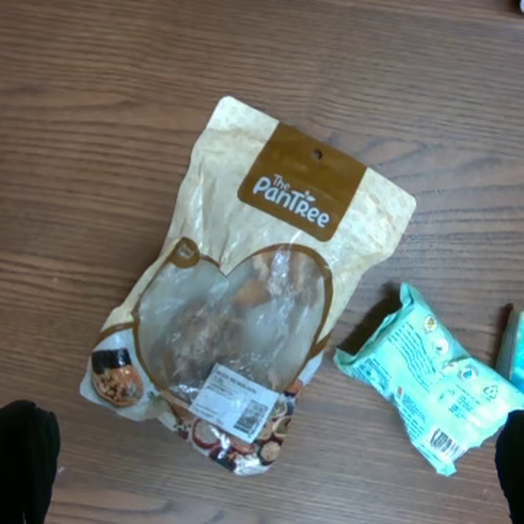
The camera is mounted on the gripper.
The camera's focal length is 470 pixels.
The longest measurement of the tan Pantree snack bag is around 21.7 cm.
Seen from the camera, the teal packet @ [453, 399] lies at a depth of 31.0 cm.
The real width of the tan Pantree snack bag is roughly 12.9 cm.
